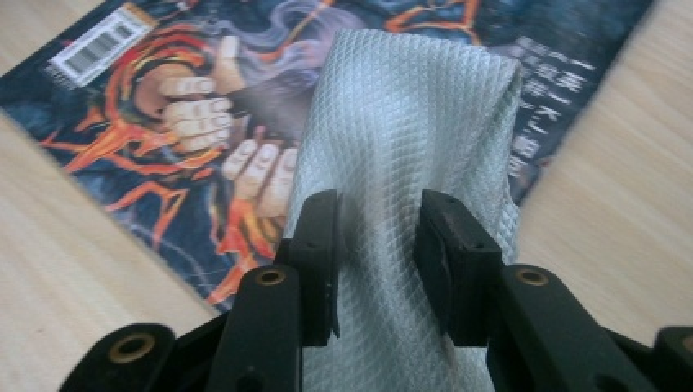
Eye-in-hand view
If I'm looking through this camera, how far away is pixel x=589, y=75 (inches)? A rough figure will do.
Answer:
6 inches
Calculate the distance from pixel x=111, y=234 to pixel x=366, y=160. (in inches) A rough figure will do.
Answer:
4 inches
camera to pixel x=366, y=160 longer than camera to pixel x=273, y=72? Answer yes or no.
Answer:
no
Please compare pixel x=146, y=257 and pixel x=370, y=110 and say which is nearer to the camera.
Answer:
pixel x=370, y=110
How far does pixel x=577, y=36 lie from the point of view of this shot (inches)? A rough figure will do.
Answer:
6 inches
